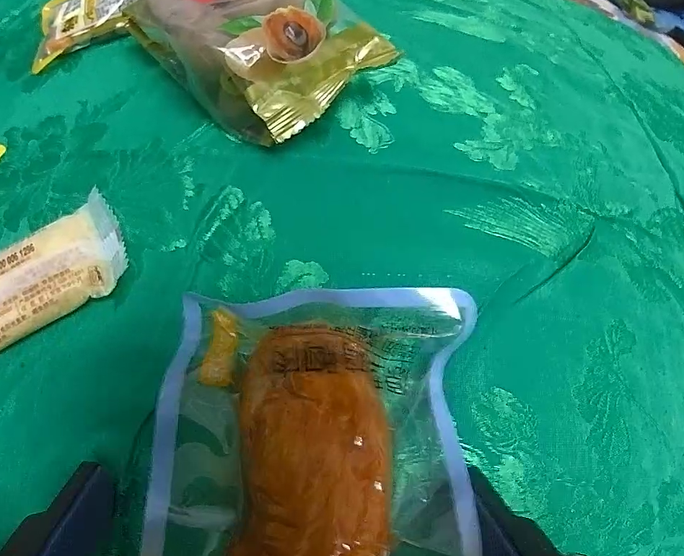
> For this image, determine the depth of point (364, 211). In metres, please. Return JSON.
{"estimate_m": 0.158}
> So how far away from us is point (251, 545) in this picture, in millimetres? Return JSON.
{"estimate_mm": 80}
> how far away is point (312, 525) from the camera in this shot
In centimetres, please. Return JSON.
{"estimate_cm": 7.9}
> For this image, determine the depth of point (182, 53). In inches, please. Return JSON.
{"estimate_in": 6.0}
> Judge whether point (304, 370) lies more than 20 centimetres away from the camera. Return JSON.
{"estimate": false}
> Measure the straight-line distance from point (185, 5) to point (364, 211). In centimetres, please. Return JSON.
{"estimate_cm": 11.5}
